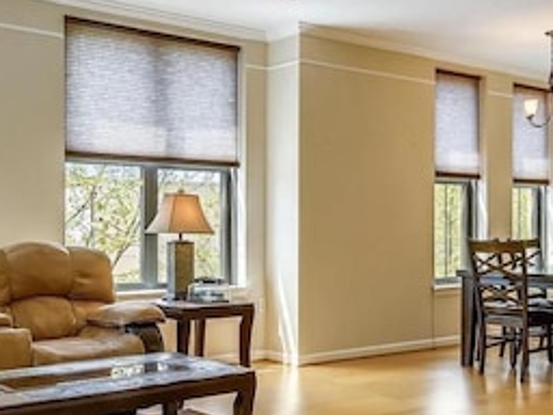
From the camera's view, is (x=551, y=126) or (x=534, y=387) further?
(x=551, y=126)

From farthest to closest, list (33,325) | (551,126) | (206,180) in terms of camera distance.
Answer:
(551,126) → (206,180) → (33,325)

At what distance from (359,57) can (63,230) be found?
3.05 meters

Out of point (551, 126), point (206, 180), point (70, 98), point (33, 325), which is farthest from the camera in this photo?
point (551, 126)

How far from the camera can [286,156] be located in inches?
257

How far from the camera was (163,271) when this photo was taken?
597 cm

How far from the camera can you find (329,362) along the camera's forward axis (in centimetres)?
658

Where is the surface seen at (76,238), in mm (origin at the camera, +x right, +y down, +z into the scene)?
(-1466, 229, 5589)

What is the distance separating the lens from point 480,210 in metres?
8.06

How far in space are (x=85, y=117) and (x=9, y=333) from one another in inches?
79.1

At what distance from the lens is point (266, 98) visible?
21.9 feet

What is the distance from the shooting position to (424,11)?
6110 mm

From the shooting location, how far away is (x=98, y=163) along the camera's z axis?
223 inches

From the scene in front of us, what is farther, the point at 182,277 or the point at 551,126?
the point at 551,126

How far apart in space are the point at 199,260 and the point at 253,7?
81.0 inches

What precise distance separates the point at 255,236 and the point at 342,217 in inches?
29.8

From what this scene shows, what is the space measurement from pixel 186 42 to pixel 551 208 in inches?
190

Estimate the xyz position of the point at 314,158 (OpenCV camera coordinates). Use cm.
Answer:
(30, -41, 652)

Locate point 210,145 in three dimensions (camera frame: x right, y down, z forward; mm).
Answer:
(-550, -505, 6344)

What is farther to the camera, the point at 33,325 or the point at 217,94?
the point at 217,94

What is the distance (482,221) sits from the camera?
8.05 m

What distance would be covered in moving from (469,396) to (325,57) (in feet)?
9.62

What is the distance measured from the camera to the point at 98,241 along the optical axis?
571cm
